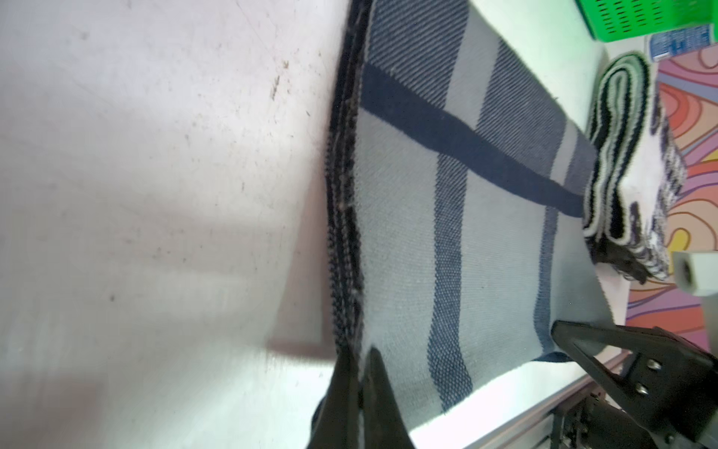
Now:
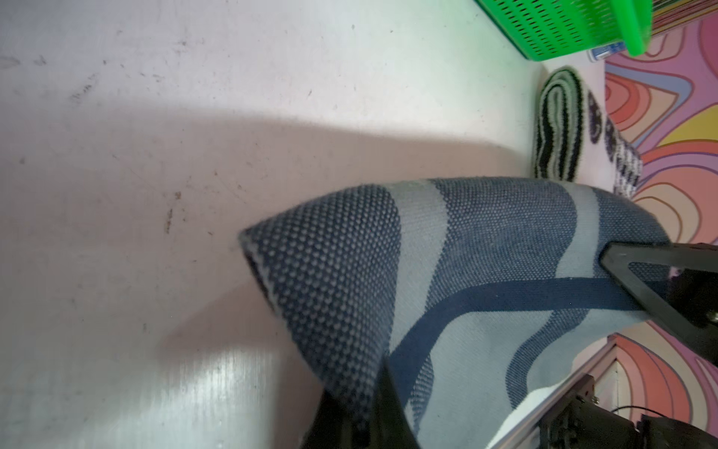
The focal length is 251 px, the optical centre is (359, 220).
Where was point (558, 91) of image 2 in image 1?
[622, 75]
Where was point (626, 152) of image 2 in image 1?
[675, 156]
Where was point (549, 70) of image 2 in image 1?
[611, 55]
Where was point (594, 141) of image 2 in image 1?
[652, 133]
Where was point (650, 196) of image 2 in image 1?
[688, 212]
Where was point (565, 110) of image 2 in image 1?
[628, 95]
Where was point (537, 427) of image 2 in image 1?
[552, 414]
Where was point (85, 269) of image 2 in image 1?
[200, 109]
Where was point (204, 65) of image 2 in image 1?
out of view
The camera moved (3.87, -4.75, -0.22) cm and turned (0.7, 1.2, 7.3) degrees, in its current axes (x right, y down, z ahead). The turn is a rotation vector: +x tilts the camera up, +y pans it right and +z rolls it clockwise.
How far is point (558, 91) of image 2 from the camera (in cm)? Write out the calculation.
Same point in image 1: (622, 75)
Lens distortion: small, but non-square pixels can throw off triangulation
Estimated depth ≈ 30.9 cm
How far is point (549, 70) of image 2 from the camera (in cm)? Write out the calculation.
Same point in image 1: (611, 55)
Lens distortion: small, but non-square pixels can throw off triangulation
Estimated depth ≈ 35.7 cm
